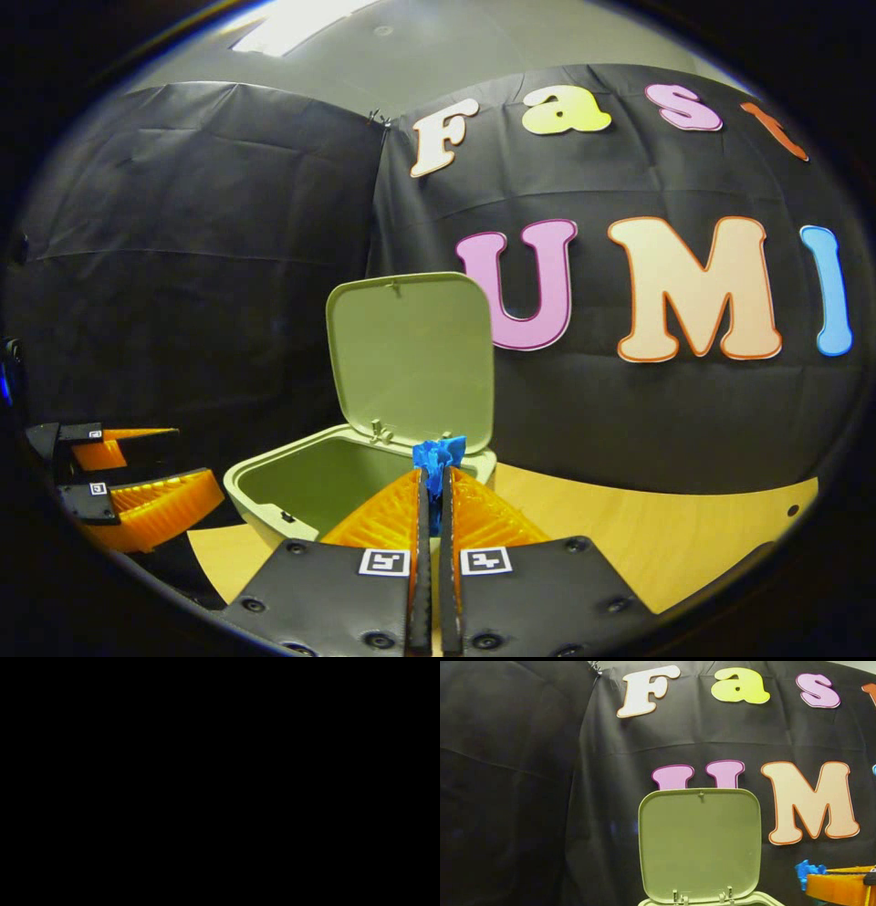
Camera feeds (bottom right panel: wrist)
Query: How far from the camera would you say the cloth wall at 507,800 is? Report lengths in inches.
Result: Depth: 20.0 inches.
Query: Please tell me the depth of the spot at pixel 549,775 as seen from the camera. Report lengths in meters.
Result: Maybe 0.695 meters.
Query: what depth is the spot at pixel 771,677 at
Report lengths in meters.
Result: Roughly 0.757 meters from the viewpoint.
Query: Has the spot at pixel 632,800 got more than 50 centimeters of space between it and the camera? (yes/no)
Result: yes
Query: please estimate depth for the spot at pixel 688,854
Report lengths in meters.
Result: Roughly 0.323 meters from the viewpoint.
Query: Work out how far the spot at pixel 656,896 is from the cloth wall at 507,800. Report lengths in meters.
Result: Roughly 0.476 meters in a straight line.
